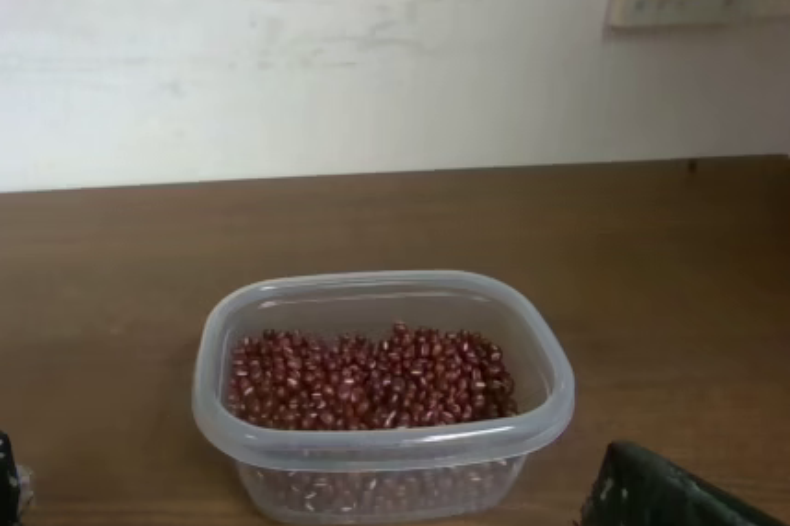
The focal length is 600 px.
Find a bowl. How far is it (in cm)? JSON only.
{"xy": [290, 471], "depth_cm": 24.2}
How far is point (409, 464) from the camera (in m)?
0.221
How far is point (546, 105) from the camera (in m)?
0.608
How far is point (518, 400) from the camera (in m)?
0.283
